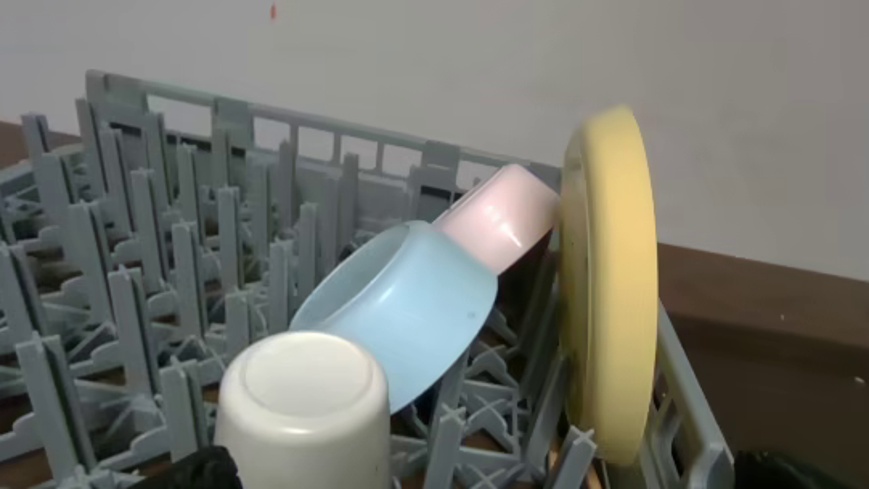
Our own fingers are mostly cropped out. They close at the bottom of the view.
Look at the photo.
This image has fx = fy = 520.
Should the TCP slide left or right to align with the pink bowl at pixel 501,217? Tell me briefly. That's right.
How far is the pink bowl at pixel 501,217 beyond where the jaws currently end, along the gripper axis? Use mm. Tell me briefly. Approx. 256 mm.
